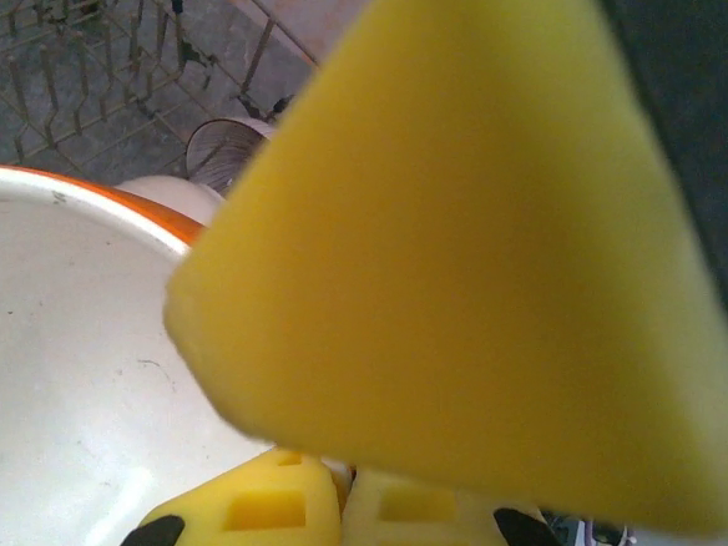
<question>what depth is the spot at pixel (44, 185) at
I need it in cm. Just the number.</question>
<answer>6.9</answer>
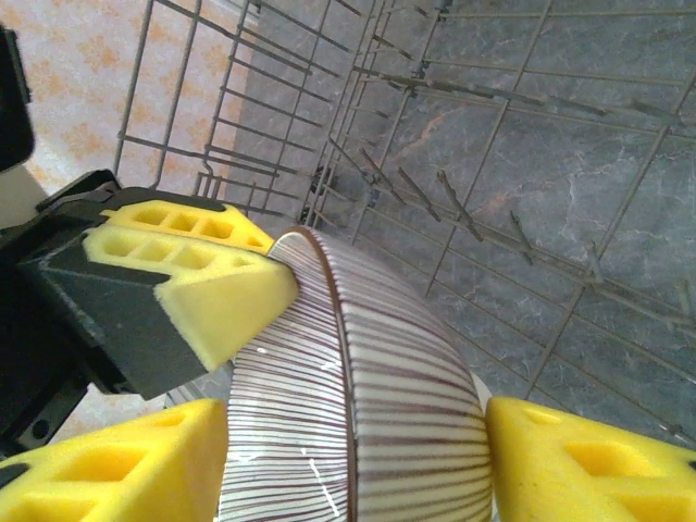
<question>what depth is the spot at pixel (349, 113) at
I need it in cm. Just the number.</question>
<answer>51.8</answer>
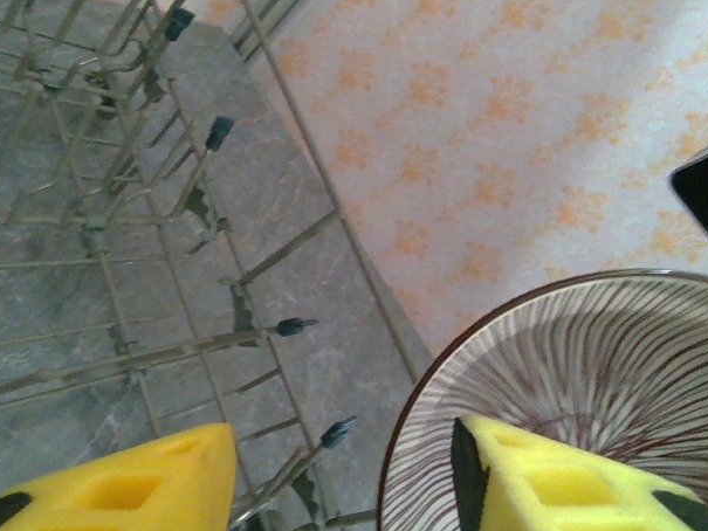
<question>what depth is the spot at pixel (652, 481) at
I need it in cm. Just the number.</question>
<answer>6.6</answer>
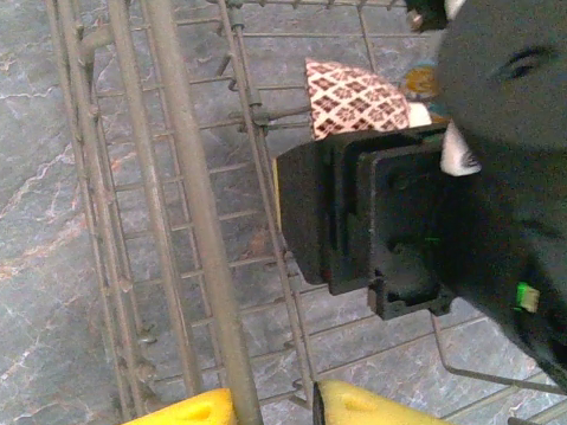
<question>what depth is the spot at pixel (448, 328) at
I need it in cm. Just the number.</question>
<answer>39.2</answer>
